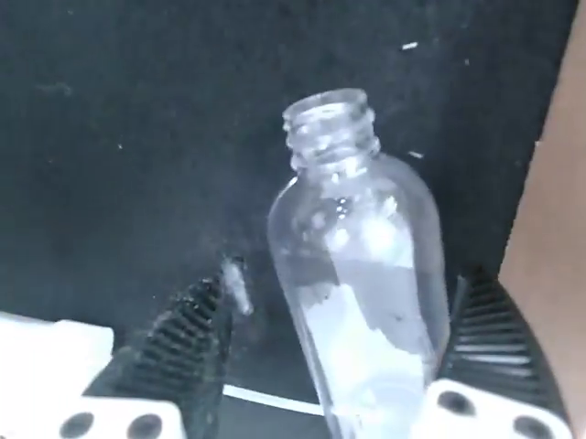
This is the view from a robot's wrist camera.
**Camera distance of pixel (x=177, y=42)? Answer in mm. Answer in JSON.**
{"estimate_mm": 107}

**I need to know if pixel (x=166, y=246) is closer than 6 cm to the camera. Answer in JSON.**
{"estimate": false}

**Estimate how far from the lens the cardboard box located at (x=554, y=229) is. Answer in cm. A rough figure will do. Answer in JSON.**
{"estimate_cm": 12}

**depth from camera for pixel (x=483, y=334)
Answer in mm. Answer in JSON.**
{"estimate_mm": 90}

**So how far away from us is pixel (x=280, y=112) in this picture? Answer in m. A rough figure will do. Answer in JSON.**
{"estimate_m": 0.11}

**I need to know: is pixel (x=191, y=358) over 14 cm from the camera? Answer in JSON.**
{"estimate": false}

